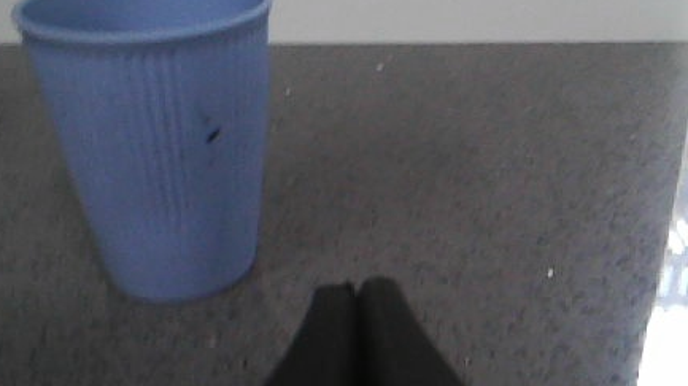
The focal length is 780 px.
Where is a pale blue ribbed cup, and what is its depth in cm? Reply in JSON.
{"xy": [148, 61], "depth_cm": 22.3}
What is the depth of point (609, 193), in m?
0.356
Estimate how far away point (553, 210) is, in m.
0.341
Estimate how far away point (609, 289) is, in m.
0.289
